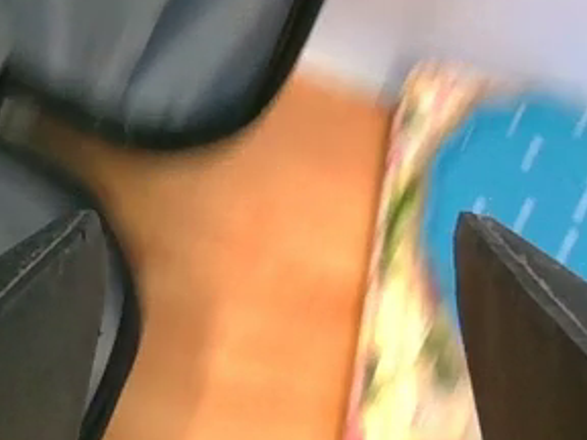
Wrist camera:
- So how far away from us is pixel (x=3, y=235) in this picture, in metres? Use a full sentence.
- Seen from the camera, pixel (x=3, y=235) lies at a depth of 0.420 metres.
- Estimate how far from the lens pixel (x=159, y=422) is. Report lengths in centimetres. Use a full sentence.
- Pixel (x=159, y=422) sits 45.0 centimetres from the camera.
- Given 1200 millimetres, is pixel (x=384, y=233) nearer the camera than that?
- yes
